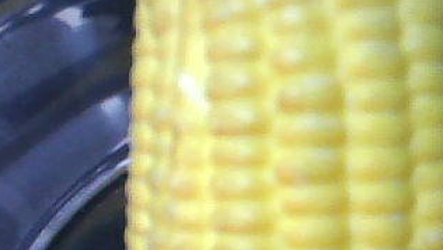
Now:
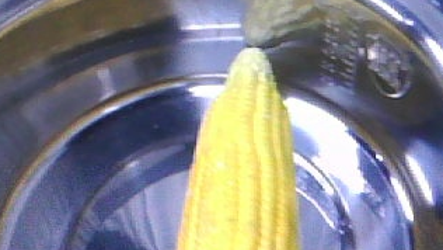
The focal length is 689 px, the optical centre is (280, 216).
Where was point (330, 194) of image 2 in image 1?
out of view
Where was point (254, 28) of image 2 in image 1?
hidden
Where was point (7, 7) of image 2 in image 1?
out of view
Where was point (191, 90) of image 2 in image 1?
hidden
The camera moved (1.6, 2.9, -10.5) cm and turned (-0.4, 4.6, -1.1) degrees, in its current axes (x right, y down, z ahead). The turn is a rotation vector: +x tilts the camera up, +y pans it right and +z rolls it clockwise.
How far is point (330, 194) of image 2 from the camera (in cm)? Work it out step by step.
Same point in image 1: out of view, so can't triangulate
Depth by eye ~ 33.5 cm
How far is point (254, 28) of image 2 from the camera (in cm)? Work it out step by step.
Same point in image 1: hidden, so can't triangulate
Depth by eye ~ 32.0 cm
